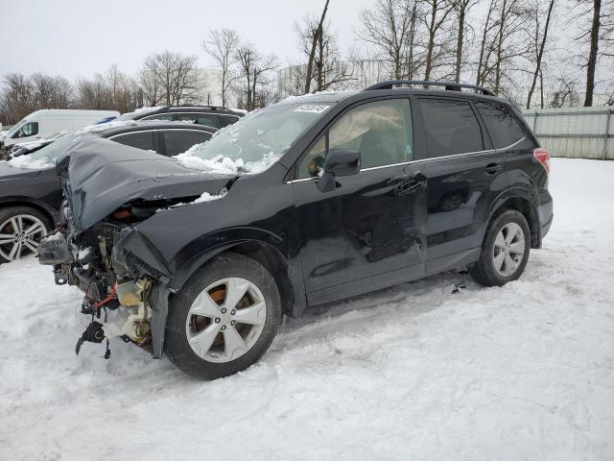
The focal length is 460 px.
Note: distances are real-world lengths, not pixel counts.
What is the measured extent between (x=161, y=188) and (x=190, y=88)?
58.0 m

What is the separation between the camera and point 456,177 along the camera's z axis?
13.1 feet

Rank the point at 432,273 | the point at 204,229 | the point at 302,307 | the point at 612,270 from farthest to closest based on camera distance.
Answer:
the point at 612,270
the point at 432,273
the point at 302,307
the point at 204,229

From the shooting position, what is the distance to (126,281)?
2.86 meters

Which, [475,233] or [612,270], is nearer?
[475,233]

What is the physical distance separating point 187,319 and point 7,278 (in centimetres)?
340

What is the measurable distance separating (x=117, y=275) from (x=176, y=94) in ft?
188

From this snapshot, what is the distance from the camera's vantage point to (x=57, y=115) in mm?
21828

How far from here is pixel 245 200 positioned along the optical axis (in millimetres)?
2953

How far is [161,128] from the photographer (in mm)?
7227

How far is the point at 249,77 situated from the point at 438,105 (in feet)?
141

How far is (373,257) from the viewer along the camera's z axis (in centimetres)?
353

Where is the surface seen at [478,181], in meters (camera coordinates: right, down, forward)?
(1.56, -0.45, 4.19)

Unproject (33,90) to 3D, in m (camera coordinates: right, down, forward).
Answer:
(-43.06, -21.94, 72.19)

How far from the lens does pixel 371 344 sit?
3.46 m

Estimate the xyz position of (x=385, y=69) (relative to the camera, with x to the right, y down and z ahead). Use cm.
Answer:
(472, -970, 2772)

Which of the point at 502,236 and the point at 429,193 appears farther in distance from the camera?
the point at 502,236

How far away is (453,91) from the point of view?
14.1ft

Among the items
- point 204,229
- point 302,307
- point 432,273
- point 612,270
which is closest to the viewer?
point 204,229

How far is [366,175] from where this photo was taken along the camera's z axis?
346 centimetres

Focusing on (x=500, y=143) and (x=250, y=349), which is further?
(x=500, y=143)

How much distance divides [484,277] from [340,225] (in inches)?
77.3

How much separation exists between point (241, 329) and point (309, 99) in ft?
6.58
